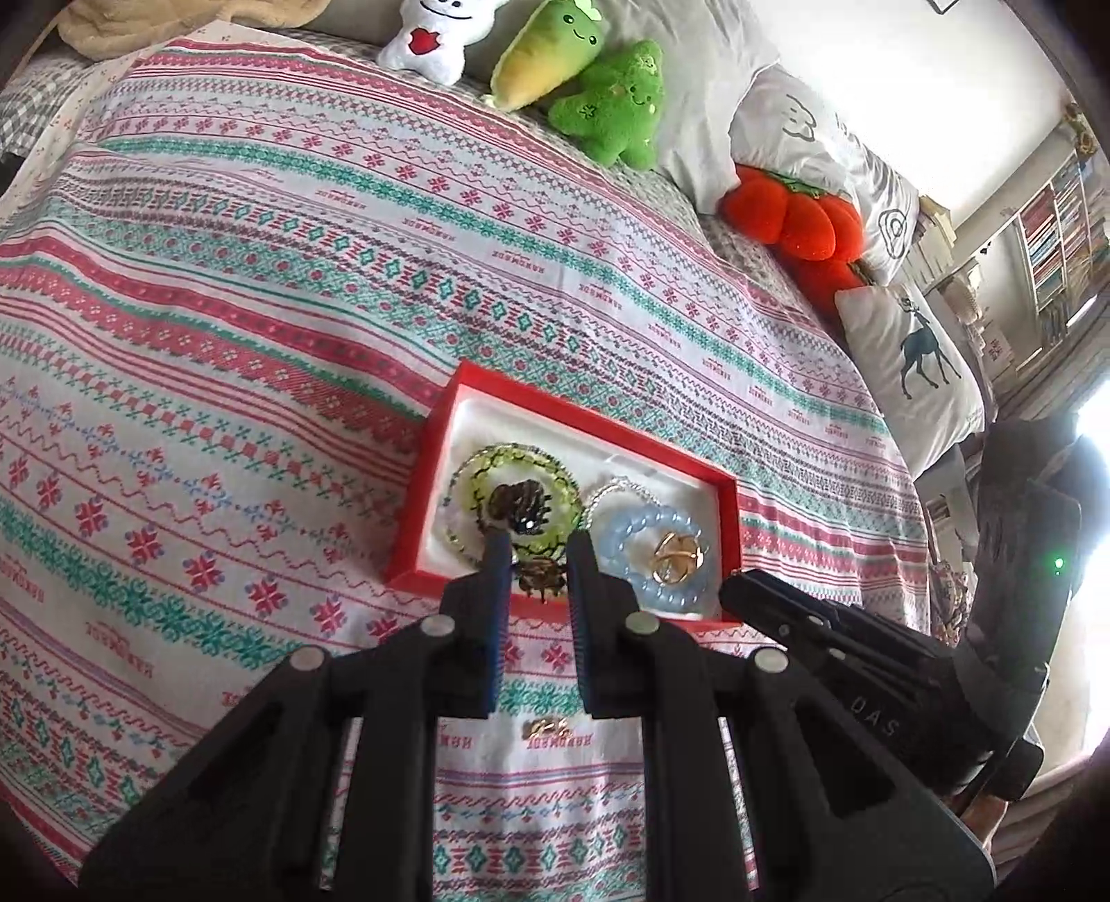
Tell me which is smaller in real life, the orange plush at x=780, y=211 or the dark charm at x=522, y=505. the dark charm
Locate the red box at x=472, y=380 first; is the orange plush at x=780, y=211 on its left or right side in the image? right
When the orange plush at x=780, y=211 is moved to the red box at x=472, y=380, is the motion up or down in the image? down
